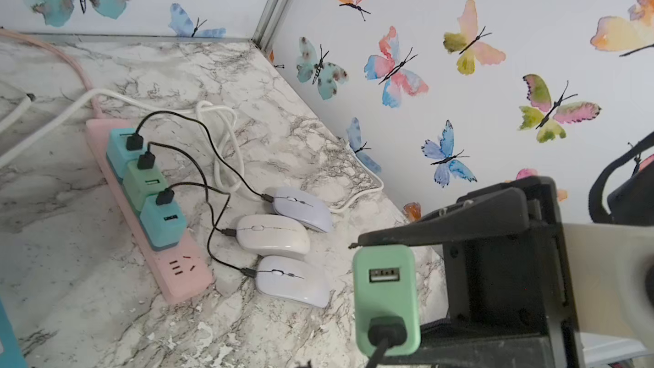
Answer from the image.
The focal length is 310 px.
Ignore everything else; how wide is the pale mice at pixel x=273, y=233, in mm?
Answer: about 56 mm
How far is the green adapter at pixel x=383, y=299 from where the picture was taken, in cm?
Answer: about 11.5 cm
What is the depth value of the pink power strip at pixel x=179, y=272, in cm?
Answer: about 33.4 cm
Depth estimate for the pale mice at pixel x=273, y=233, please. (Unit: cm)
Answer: about 43.8 cm
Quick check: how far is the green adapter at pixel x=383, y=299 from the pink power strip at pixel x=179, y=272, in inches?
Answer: about 12.1 in
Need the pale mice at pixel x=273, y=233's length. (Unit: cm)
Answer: about 10.7 cm
